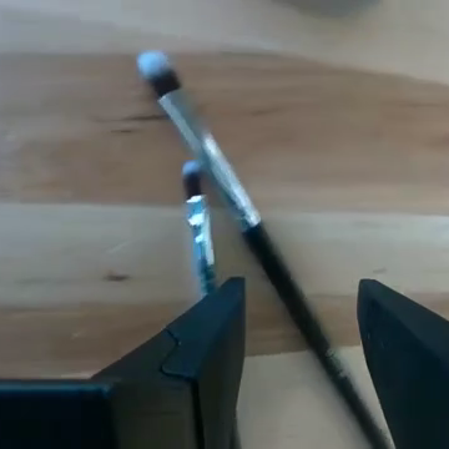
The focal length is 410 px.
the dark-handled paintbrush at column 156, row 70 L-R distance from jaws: 3.7 centimetres left
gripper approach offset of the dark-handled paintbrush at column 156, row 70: 1.1 centimetres
